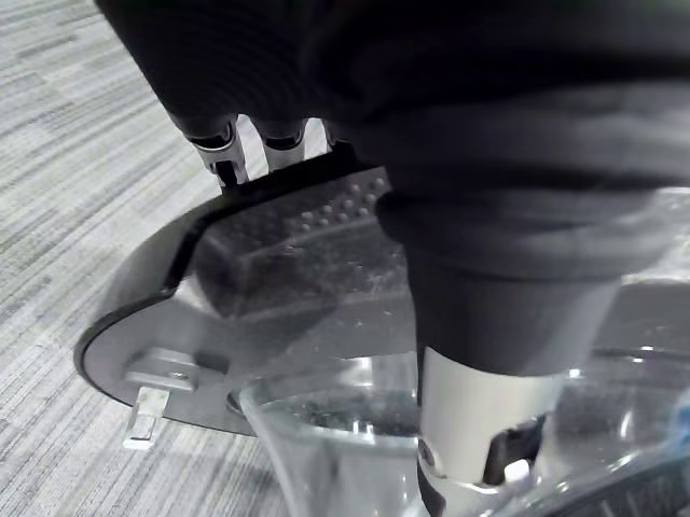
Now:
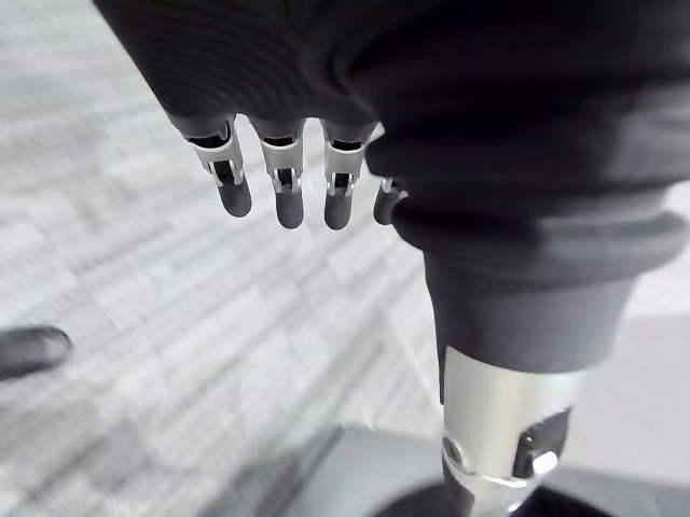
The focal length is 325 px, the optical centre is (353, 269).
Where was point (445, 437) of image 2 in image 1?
on the gripper
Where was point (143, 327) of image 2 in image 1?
[27, 444]
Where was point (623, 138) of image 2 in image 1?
on the gripper
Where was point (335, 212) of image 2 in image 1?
moved
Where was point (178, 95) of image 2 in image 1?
on the gripper
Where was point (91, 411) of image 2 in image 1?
out of view
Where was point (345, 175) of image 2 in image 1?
moved
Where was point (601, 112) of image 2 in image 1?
on the gripper
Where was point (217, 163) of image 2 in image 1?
on the gripper
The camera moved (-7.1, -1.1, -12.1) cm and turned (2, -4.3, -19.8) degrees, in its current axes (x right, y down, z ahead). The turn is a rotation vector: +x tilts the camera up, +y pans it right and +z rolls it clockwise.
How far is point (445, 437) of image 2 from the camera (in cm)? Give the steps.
In image 1: it moves with the camera, so can't triangulate
Depth by eye ≈ 9.1 cm
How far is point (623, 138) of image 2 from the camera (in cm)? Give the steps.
In image 1: it moves with the camera, so can't triangulate
Depth by eye ≈ 4.4 cm
